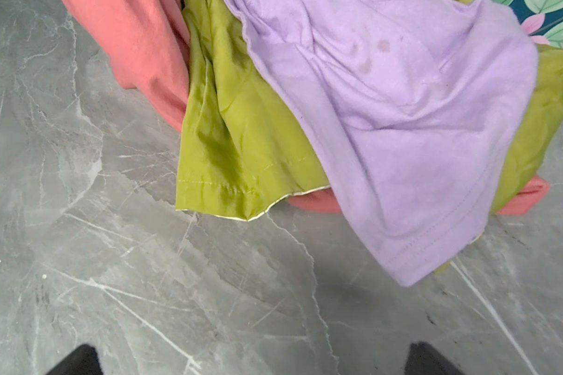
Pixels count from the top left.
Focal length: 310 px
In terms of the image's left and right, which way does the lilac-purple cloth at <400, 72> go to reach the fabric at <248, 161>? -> left
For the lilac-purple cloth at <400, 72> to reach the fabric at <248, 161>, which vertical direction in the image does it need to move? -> down
